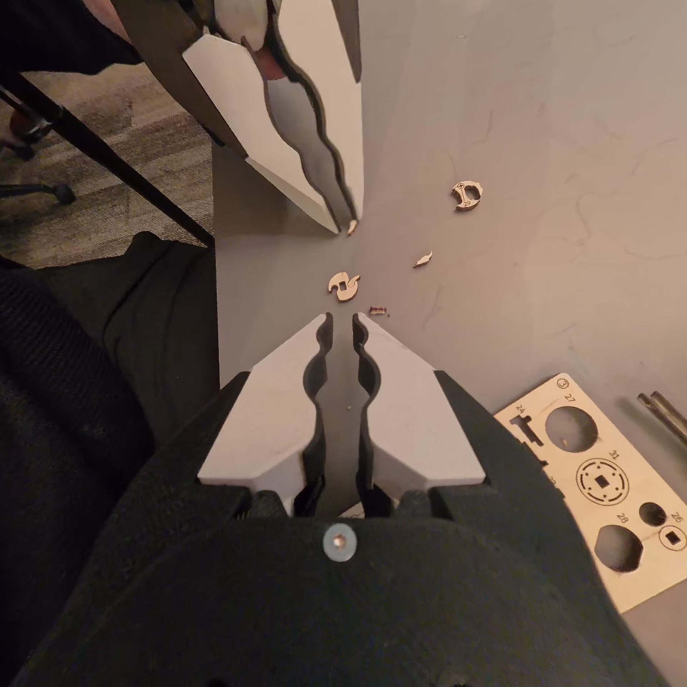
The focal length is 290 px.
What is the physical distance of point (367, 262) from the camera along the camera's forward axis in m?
0.181

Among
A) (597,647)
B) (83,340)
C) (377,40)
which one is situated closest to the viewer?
(597,647)

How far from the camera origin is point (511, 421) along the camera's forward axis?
0.146 m

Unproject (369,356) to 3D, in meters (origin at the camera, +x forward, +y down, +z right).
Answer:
(0.102, 0.004, 0.009)

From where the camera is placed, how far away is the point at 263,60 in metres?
0.152

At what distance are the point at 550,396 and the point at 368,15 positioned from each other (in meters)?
0.295

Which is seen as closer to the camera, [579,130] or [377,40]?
[579,130]

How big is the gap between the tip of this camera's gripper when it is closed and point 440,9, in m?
0.239

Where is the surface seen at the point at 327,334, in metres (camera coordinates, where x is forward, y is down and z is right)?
(0.124, -0.004, -0.007)

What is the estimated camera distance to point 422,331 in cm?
16.7

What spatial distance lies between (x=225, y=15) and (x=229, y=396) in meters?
0.164

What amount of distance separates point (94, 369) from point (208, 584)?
0.188 meters

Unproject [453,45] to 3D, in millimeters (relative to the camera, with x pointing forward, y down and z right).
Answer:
(197, -204, 75)

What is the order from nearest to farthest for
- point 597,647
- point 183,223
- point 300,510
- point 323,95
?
point 597,647, point 323,95, point 300,510, point 183,223

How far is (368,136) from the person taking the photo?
0.198m

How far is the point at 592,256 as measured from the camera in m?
0.156

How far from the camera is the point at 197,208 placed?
3.538 ft

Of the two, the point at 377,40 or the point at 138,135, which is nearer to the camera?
the point at 377,40

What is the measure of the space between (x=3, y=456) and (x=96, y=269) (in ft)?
0.539

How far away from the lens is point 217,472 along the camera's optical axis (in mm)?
64

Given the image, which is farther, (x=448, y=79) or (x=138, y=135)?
(x=138, y=135)

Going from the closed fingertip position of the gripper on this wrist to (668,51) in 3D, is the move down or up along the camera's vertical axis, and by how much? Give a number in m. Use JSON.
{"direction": "up", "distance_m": 0.155}

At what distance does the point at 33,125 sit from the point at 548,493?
2194 millimetres

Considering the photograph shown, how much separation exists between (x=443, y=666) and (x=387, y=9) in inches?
13.39

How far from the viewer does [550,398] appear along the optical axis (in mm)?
141

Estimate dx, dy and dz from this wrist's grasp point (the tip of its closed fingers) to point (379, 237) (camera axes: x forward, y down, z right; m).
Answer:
(0.030, -0.052, 0.023)

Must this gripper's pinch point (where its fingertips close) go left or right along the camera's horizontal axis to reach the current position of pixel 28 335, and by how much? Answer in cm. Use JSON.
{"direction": "left", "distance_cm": 17.6}
